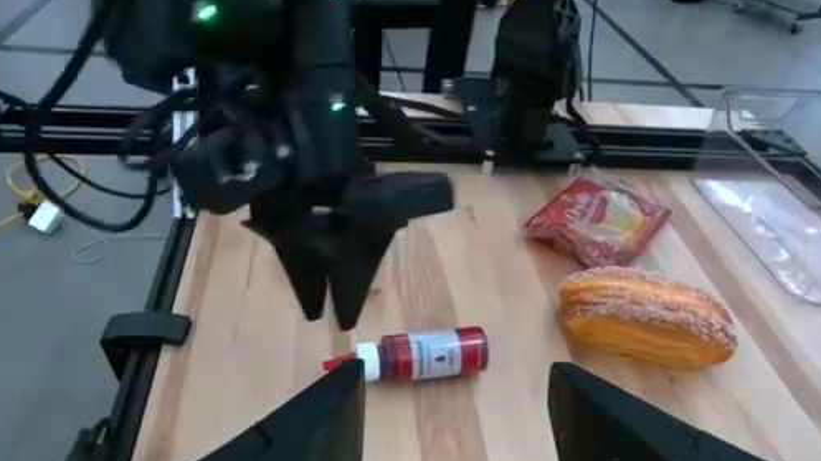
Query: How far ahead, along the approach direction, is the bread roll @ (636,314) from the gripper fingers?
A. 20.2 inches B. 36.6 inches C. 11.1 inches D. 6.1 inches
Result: C
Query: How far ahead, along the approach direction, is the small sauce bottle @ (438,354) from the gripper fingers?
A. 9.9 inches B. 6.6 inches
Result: A
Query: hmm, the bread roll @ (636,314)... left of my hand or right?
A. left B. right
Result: B
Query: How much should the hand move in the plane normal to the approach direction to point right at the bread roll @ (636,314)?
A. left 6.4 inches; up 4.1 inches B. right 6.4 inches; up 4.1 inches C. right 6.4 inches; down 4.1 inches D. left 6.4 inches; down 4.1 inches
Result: C
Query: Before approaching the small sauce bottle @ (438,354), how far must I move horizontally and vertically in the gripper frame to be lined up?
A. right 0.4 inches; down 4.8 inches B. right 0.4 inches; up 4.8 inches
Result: A
